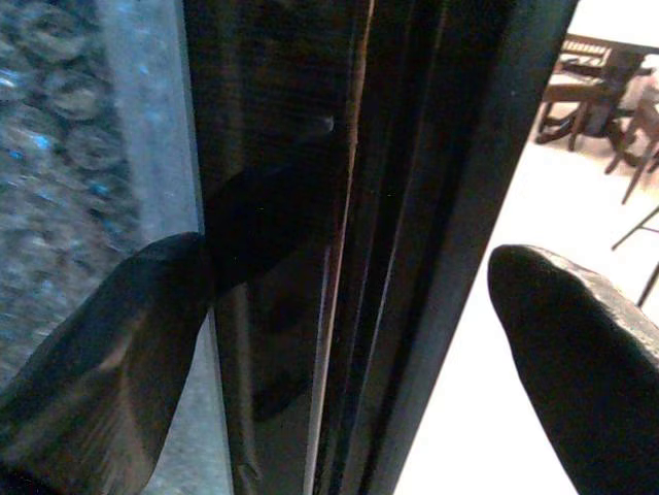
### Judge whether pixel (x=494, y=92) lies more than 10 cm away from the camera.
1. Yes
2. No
2.

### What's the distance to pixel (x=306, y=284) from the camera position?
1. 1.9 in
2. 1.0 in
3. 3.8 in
3.

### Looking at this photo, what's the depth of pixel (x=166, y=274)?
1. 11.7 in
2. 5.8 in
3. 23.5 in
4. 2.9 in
4.

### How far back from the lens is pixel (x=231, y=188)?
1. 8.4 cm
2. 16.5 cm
1.

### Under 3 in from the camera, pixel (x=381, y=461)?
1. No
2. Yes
1.

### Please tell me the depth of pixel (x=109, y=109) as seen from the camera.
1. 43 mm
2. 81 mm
2.

